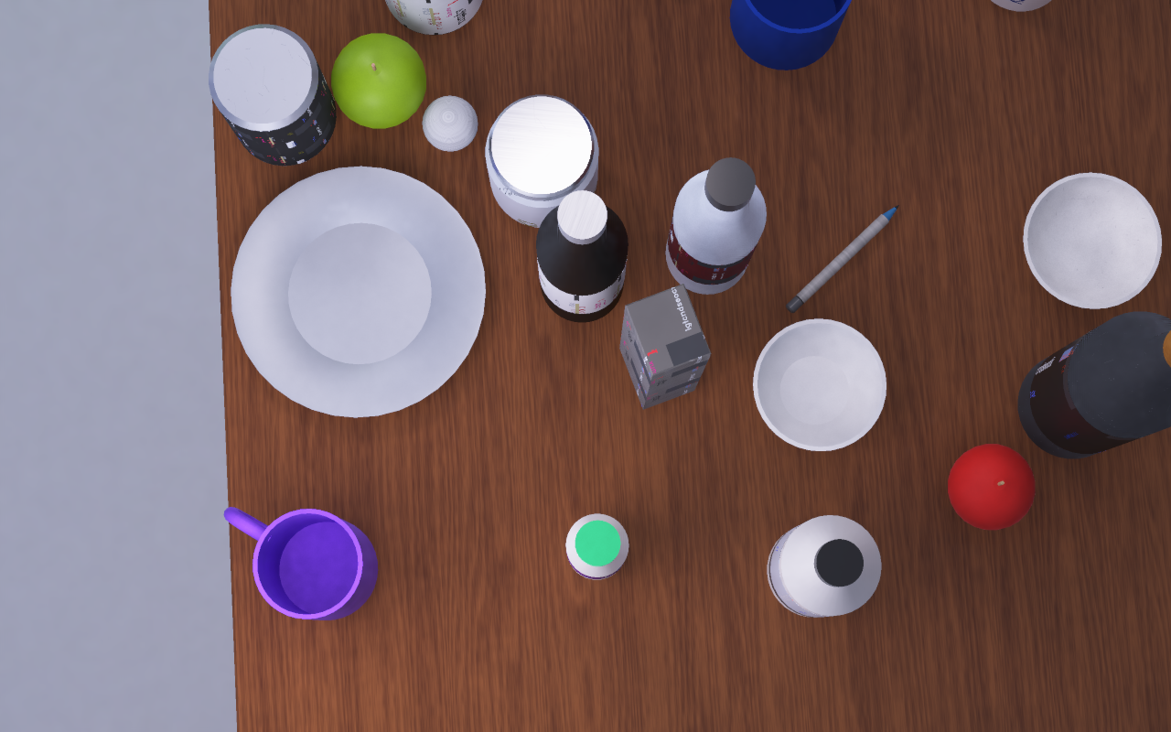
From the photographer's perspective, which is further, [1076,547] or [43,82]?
[43,82]

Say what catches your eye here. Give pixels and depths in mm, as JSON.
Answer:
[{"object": "bowl", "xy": [1092, 241], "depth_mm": 1463}]

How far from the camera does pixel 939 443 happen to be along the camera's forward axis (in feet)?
4.748

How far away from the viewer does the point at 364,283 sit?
1.457 meters

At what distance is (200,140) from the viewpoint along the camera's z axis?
2.395 metres

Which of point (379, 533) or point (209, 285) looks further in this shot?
point (209, 285)

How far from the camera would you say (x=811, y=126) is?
4.847 feet

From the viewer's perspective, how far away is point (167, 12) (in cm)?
241.5

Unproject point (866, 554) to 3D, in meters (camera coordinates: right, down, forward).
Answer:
(0.182, 0.122, 1.319)

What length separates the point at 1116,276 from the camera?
145.7 cm

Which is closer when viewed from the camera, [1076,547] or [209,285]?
[1076,547]

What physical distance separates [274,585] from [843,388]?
42.0 centimetres

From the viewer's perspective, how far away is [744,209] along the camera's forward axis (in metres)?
1.263

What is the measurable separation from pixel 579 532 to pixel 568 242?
202 millimetres

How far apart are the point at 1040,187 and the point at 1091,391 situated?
0.257 meters

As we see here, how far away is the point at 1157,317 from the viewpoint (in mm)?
1261

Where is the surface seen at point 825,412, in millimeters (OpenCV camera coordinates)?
(170, 33, 1446)

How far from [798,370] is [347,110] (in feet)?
1.206
